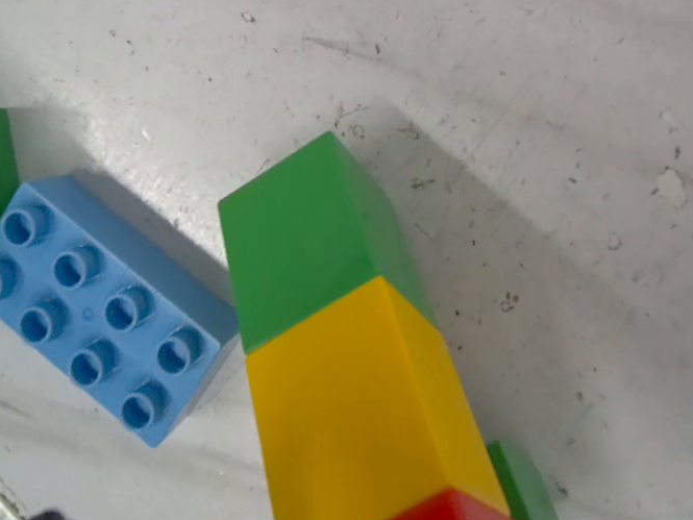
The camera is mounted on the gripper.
On a slide of this picture viewed from its printed side, which way from the blue brick at [94, 297] is the yellow cube at [365, 414], right or left?
right
A pointer held at the blue brick at [94, 297] should indicate the yellow cube at [365, 414]. Which way in the image does it aim horizontally, left or right?
right
